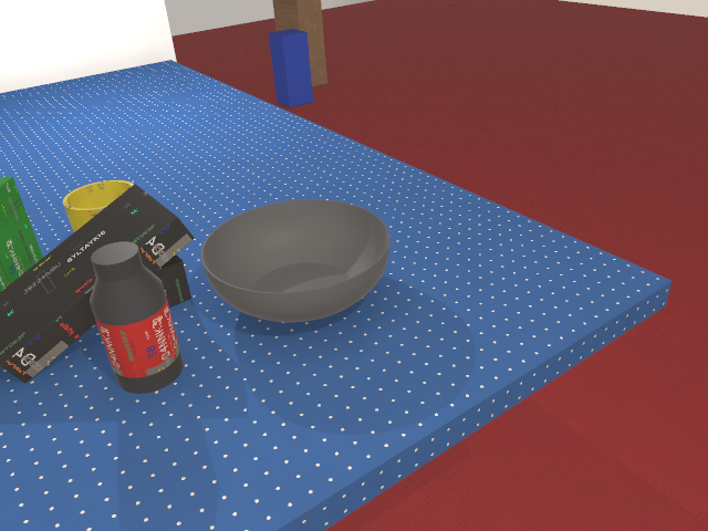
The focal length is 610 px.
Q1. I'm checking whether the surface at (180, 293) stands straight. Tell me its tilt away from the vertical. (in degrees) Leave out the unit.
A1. 0

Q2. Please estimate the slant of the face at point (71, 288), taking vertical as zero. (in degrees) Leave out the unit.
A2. 67

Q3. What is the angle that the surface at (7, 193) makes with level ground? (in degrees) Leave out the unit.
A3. 90

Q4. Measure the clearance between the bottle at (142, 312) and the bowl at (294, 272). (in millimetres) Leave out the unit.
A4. 39

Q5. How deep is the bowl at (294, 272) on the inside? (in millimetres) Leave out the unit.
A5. 48

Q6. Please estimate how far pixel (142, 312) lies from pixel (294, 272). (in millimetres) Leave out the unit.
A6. 170

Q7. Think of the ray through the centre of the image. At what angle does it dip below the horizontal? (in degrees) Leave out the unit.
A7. 32

